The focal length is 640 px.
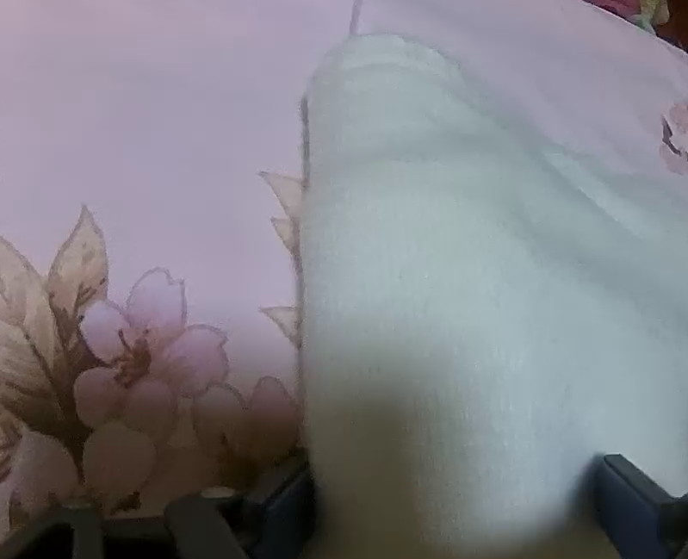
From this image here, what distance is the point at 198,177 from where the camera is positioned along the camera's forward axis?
178mm

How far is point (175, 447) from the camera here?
5.59 inches

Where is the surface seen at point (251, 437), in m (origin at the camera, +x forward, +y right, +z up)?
(0.150, -0.023, -0.037)

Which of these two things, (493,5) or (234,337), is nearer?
(234,337)

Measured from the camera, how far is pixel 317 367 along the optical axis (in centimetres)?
15.1

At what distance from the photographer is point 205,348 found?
0.154 m

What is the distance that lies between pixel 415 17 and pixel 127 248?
182 mm

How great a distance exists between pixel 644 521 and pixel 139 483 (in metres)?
0.107

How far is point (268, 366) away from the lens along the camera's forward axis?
0.520 feet

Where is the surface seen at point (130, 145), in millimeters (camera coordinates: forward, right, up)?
(174, -62, 38)

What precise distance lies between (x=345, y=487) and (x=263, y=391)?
0.033 m

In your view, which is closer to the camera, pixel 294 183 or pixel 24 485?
pixel 24 485

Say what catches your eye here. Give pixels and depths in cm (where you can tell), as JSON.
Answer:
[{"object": "pink floral bedspread", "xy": [52, 34], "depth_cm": 18.1}, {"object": "white fleecy garment", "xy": [482, 266]}]

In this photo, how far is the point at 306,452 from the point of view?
0.143m

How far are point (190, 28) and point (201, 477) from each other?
0.492 feet

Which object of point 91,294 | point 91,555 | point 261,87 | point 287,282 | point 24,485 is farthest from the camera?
point 261,87

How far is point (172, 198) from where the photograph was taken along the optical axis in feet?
0.561

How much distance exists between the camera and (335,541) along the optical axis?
0.134m
